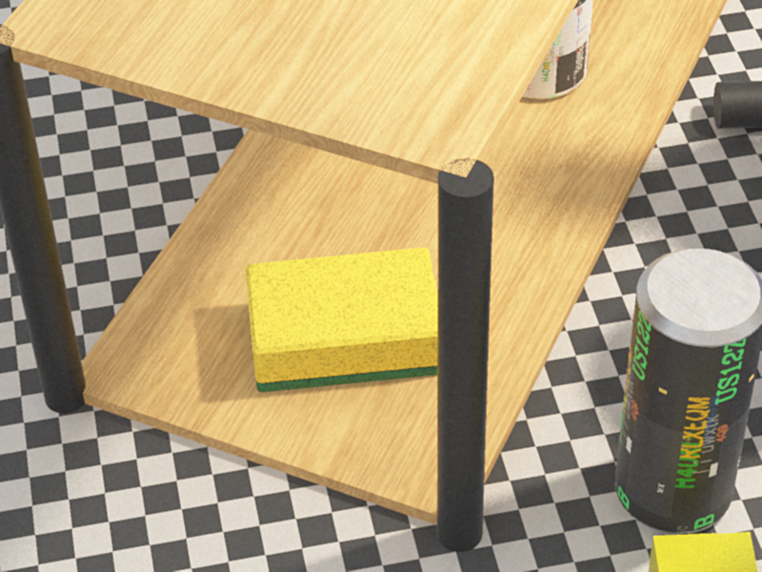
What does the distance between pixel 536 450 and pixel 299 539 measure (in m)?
0.118

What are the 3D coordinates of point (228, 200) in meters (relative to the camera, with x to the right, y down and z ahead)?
(-0.079, -0.044, 0.991)

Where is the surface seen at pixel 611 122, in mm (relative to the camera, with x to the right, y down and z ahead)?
(123, -87, 1026)

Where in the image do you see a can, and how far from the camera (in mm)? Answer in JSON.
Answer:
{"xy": [688, 388], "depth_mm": 775}

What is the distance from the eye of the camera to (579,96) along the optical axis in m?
1.041

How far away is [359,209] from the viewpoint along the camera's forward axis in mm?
985

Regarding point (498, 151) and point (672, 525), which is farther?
point (498, 151)

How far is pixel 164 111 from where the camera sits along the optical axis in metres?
1.051

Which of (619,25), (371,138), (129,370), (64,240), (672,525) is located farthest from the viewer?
(619,25)

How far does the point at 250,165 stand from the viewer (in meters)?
1.009

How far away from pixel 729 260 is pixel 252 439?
0.786 ft

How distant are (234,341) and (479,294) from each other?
22.6 centimetres

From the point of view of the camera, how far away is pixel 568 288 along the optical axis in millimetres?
944

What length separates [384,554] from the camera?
84.7 cm

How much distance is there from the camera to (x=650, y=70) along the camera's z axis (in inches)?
41.52

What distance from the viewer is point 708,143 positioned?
1025 millimetres

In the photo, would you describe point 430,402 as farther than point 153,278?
No

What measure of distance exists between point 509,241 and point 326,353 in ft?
0.434
